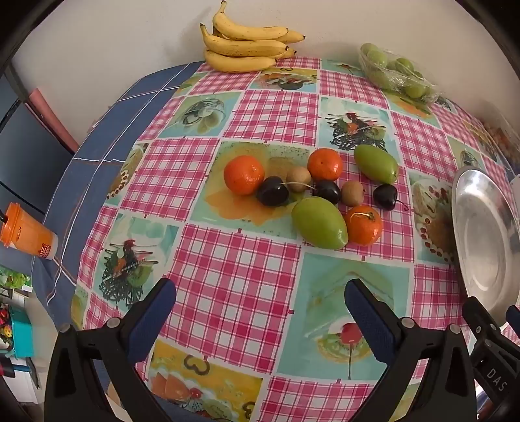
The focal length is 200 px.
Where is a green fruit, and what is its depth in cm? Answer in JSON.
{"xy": [320, 223], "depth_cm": 15.8}
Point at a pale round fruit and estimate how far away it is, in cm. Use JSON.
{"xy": [298, 176], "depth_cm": 18.8}
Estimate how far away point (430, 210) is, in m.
0.17
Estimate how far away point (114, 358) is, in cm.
4.0
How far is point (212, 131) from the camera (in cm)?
25.8
